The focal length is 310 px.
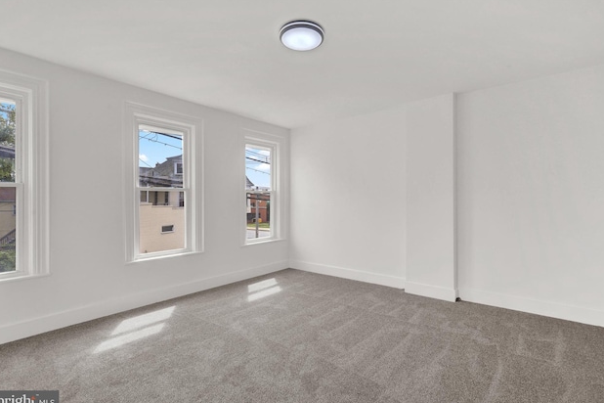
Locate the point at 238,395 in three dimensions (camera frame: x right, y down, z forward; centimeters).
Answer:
(-40, 123, 196)

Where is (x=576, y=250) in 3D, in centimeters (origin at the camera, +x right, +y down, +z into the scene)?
(276, 50, 312)

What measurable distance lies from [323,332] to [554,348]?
1.91m

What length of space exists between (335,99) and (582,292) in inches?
133

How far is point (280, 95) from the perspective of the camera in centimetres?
383

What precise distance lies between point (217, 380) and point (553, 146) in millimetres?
3835

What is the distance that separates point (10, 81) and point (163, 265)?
2285 millimetres

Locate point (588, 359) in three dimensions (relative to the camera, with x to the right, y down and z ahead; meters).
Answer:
(2.19, 1.21, 2.35)

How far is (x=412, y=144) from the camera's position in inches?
162

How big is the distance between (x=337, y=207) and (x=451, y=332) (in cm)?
256

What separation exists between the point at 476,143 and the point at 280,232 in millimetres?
3314

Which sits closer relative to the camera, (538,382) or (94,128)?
(538,382)

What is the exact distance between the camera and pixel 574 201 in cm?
313

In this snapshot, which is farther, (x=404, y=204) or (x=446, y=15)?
(x=404, y=204)

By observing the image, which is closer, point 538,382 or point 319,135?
point 538,382

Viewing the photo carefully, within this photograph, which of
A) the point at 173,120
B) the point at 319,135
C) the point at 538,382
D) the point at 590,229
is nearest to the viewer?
the point at 538,382

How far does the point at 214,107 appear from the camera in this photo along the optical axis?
4.31m

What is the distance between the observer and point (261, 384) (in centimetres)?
206

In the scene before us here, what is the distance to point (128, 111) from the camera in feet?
11.6

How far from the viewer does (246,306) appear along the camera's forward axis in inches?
140

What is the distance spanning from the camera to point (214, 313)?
132 inches

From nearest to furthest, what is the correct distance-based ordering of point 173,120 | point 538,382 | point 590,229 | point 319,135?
1. point 538,382
2. point 590,229
3. point 173,120
4. point 319,135

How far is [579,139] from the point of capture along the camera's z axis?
3105 millimetres
